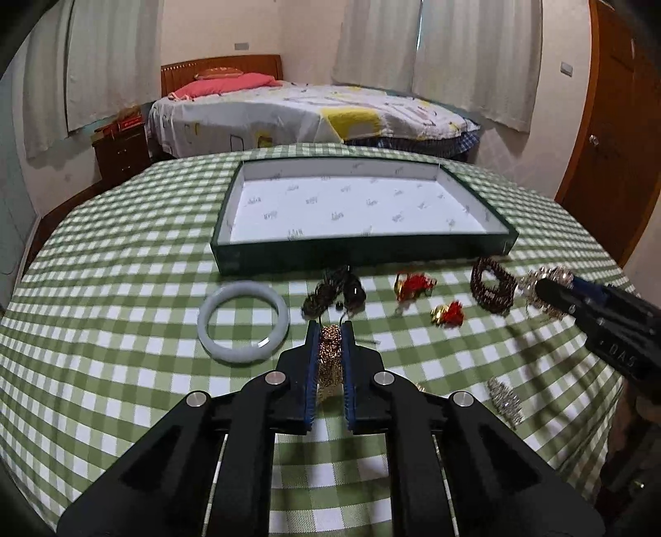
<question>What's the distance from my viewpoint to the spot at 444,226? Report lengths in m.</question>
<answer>The camera is 0.295 meters from the spot at 444,226.</answer>
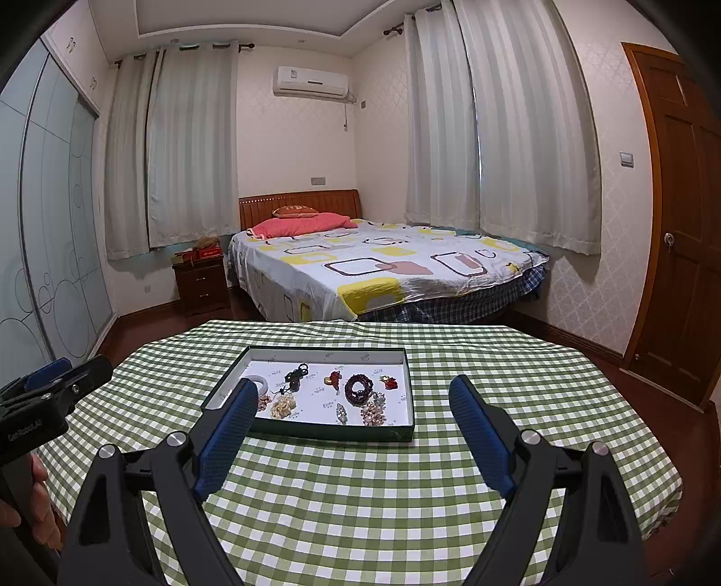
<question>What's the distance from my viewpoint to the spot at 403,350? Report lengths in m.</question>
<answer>The camera is 0.527 meters from the spot at 403,350.</answer>
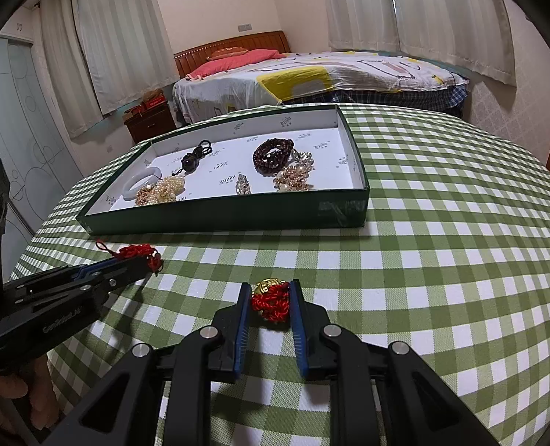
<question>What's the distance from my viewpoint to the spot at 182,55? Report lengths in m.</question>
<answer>The camera is 1.737 meters from the spot at 182,55.</answer>
